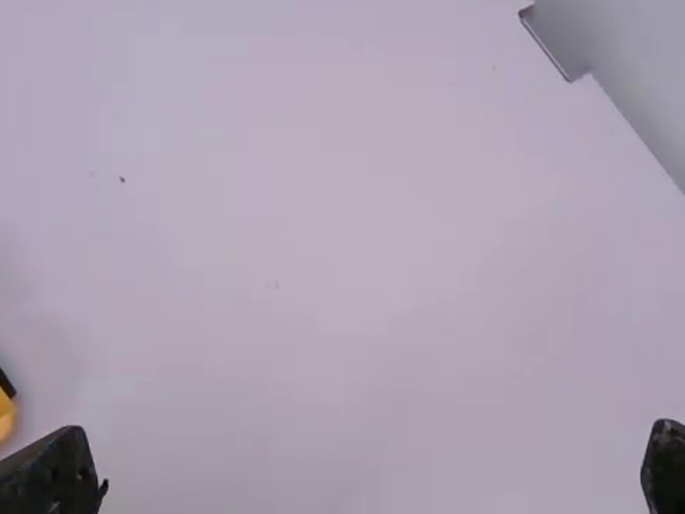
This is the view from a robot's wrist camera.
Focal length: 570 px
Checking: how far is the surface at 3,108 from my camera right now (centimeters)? Depth: 23.5 centimeters.
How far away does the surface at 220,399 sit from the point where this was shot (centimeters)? Approximately 22.7 centimeters.
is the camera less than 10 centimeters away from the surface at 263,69 No
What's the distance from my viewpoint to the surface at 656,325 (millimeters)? The surface at 656,325 sits about 344 millimeters away.
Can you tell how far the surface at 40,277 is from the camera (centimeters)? Roughly 21.8 centimeters from the viewpoint.
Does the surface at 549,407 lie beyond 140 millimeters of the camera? Yes
